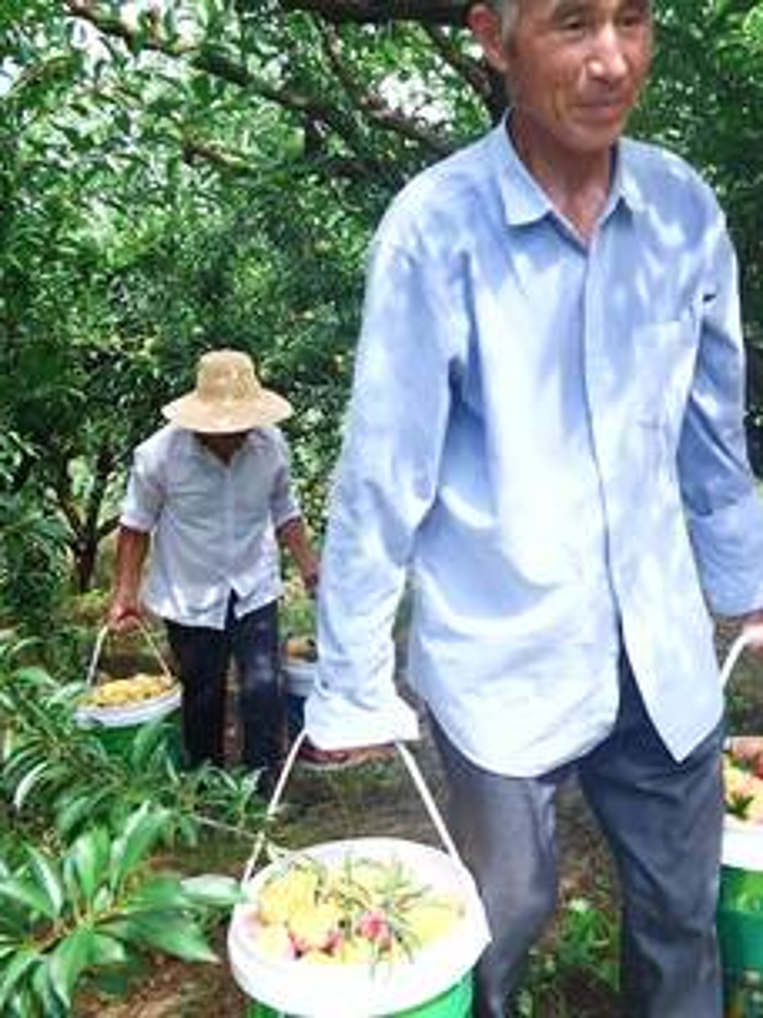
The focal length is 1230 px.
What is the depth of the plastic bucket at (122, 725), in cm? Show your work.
Opposite edges: (77, 722), (180, 703)
Real size ≈ 30.6 cm
Size in pixels = √((180 - 77)² + (722 - 703)²) = 105 px
Distance from the camera = focal length · real size / size in pixels = 1230 · 30.6 / 105 = 358.5 cm
